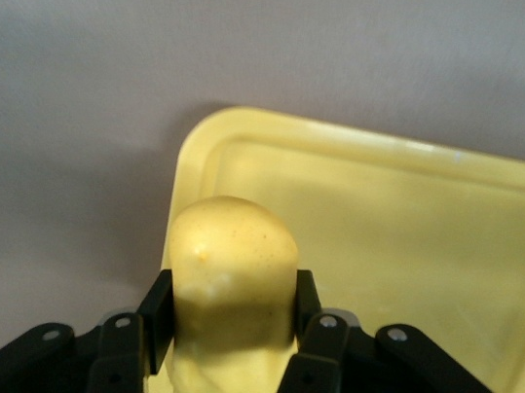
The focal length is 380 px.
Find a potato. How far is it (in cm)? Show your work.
Position in the image: (232, 251)
Edges: (173, 294), (294, 294)
Span in pixels = 294 − 173 = 121 px
Actual span ≈ 4.6 cm
Depth = focal length × actual span ÷ span in pixels = 380 × 4.6 ÷ 121 = 14.4 cm
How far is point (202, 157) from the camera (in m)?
0.230
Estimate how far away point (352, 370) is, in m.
0.105
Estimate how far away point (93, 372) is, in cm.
8.7
